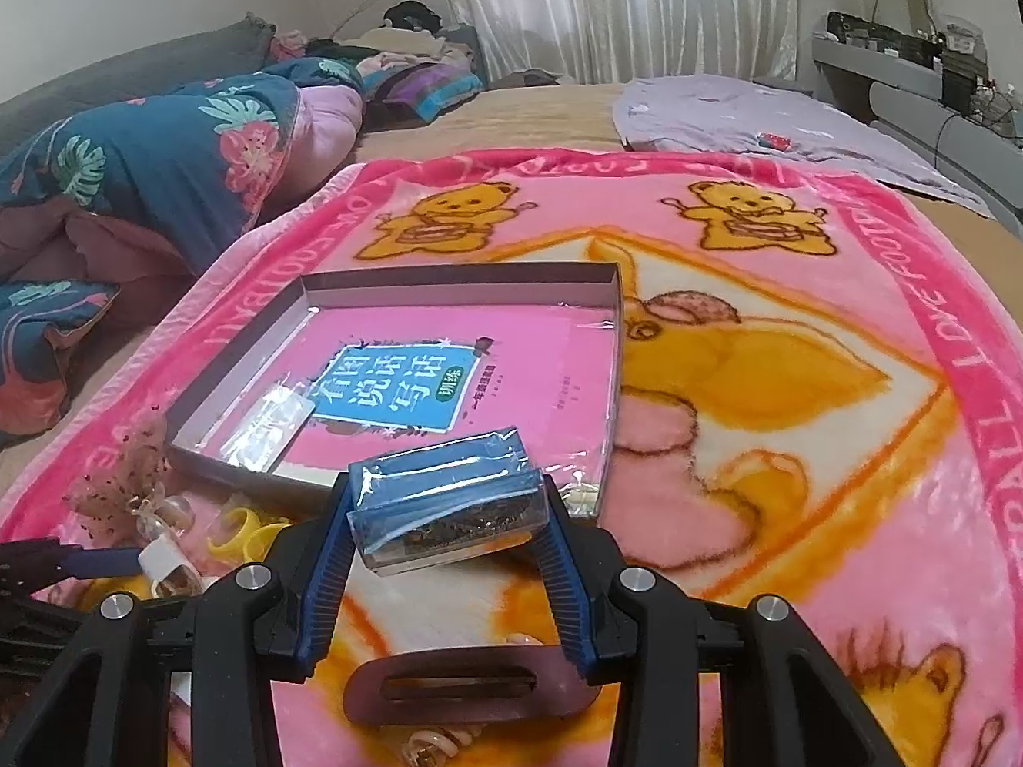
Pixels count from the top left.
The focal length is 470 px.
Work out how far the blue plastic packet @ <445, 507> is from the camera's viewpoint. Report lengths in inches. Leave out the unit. 3.8
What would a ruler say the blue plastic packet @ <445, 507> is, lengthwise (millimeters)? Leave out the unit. 43
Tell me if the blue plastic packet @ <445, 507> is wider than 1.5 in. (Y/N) N
